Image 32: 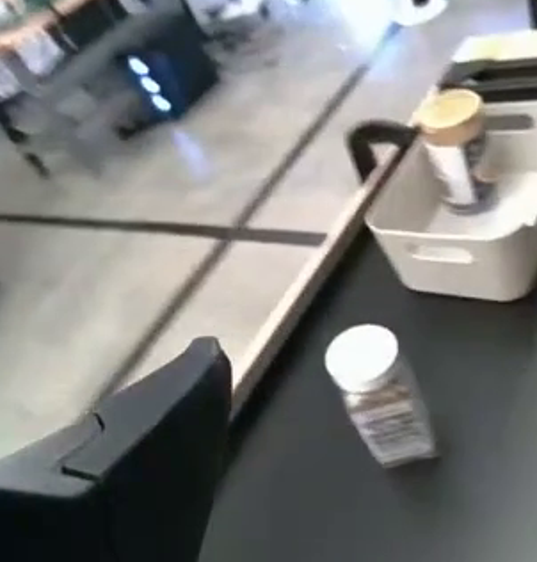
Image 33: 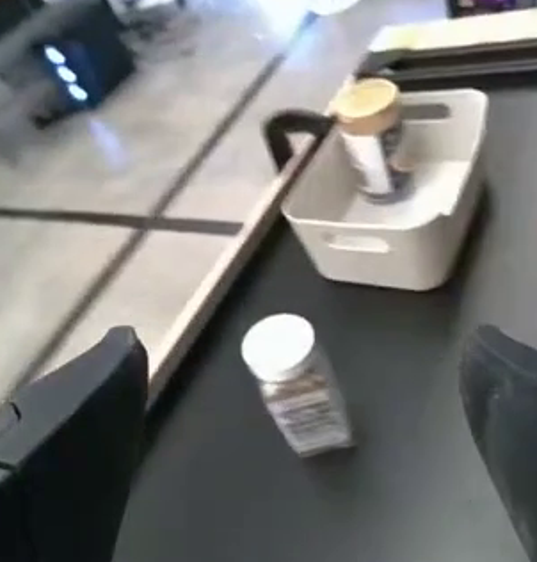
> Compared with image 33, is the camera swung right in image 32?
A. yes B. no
B
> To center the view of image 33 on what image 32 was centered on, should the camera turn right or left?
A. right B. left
B
